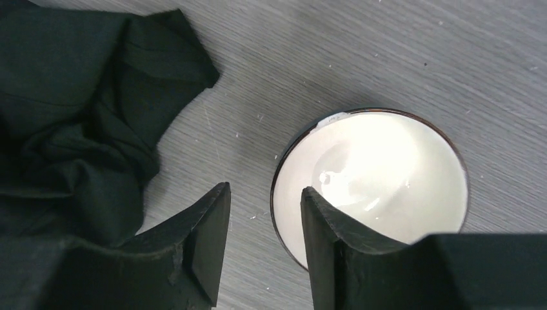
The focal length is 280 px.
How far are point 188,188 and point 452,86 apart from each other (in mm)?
215

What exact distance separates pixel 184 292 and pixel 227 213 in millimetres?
70

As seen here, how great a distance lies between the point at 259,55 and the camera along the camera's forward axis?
0.200 m

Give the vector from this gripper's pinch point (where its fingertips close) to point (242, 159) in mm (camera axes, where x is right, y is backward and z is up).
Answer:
(-19, -72, 18)

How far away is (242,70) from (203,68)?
0.035 metres

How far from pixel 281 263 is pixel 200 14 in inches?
8.22

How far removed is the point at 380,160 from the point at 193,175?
0.477 feet

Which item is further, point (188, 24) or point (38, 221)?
point (188, 24)

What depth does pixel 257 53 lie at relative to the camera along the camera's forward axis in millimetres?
200

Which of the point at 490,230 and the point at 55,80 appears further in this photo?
the point at 490,230

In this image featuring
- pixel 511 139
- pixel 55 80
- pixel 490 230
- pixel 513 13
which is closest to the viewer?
pixel 55 80

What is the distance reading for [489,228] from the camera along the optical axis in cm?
22.5

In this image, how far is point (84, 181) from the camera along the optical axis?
0.176m

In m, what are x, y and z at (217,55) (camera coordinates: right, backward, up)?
(-0.039, -0.202, 0.074)

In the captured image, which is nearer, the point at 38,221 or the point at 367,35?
the point at 38,221

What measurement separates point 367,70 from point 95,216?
8.18 inches

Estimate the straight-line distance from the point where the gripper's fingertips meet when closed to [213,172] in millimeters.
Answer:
88

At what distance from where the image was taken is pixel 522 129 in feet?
0.663

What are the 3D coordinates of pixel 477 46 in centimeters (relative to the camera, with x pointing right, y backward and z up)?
(14.2, -18.9, 7.7)

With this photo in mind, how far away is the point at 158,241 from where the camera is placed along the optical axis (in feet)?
0.243

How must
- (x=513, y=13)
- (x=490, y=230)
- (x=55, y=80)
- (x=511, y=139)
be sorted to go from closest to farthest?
(x=55, y=80), (x=513, y=13), (x=511, y=139), (x=490, y=230)

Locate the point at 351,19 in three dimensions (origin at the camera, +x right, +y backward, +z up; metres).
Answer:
(0.056, -0.190, 0.096)

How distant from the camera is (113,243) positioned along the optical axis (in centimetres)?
18.2

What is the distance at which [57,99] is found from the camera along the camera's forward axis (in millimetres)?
166

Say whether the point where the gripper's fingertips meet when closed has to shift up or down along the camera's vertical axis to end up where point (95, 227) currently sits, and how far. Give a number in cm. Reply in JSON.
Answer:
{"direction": "down", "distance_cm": 2.6}

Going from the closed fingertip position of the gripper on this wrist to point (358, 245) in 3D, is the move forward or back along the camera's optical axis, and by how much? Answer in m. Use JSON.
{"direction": "back", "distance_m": 0.077}

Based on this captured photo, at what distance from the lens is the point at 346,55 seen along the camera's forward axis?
19.6 cm
